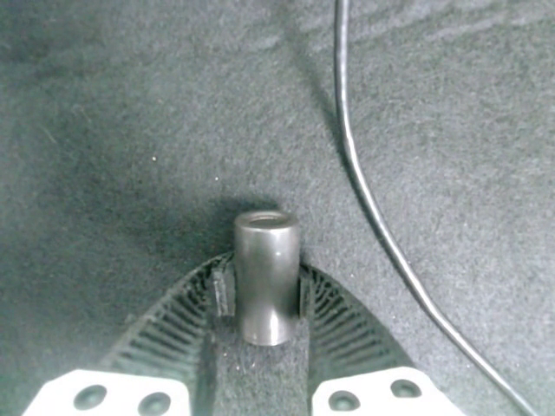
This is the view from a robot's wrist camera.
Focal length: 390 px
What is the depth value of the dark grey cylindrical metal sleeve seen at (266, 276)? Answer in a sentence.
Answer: The estimated depth of the dark grey cylindrical metal sleeve seen at (266, 276) from the camera is 10.9 cm.
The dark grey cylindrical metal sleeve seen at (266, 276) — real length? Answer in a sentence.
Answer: In real life, the dark grey cylindrical metal sleeve seen at (266, 276) is about 3.9 cm long.
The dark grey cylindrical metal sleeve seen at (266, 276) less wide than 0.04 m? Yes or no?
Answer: Yes
